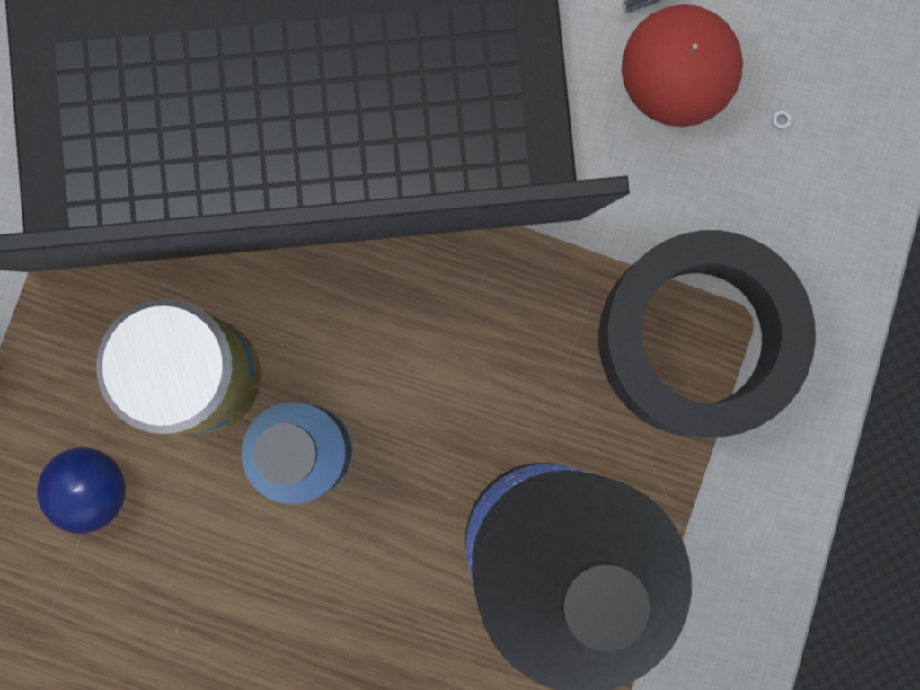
Of the bottle @ (577, 576) and the ball @ (81, 490), the one in front from the camera's view is the bottle.
Measured from the camera, the can @ (177, 369) is 680 mm away.
The distance between the camera and the spot at (417, 66) comes out to 802 mm.
